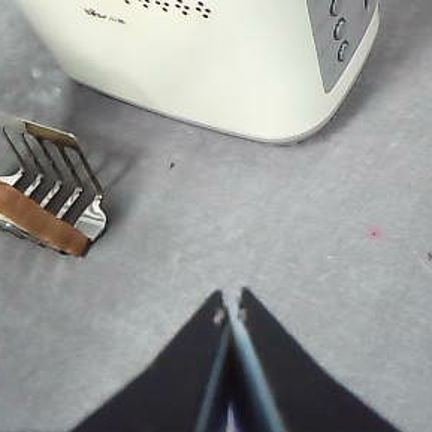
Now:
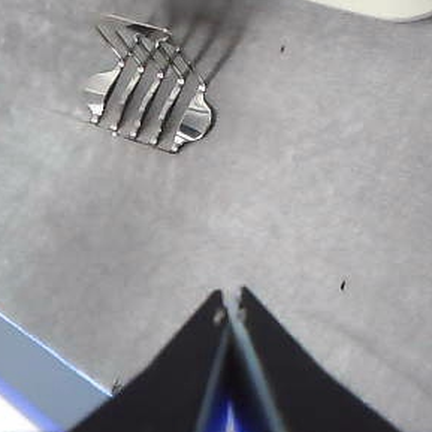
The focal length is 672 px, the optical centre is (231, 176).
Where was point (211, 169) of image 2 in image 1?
[98, 272]
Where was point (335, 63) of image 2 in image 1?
[219, 178]
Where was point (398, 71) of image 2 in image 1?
[274, 185]
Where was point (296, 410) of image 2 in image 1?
on the gripper
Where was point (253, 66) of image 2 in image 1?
[144, 180]
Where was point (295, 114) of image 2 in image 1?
[182, 221]
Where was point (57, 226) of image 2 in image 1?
out of view
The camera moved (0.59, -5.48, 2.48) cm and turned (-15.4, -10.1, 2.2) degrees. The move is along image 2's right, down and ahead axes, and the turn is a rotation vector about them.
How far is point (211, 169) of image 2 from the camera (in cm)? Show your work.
Same point in image 1: (98, 272)
Lens distortion: small
Without the rotation = (98, 272) rotated by (15.4, 10.1, -2.2) degrees = (219, 92)
Shift in y = 92 − 169 = -77 px
Pixels from centre = 92 − 176 = -84 px
Depth = (focal length × move down − pixels from centre × move ahead) ÷ shift = (672 × (-5.48) − (-84) × 2.48) ÷ (-77) = (-3682.56 − (-208.32)) ÷ (-77) = -3474.24 ÷ (-77) = 45.1 cm
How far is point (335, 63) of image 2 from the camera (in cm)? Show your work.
Same point in image 1: (219, 178)
Lens distortion: small
Without the rotation = (219, 178) rotated by (15.4, 10.1, -2.2) degrees = (337, -10)
Shift in y = -10 − 63 = -73 px
Pixels from centre = -10 − 176 = -186 px
Depth = (focal length × move down − pixels from centre × move ahead) ÷ shift = (672 × (-5.48) − (-186) × 2.48) ÷ (-73) = (-3682.56 − (-461.28)) ÷ (-73) = -3221.28 ÷ (-73) = 44.1 cm
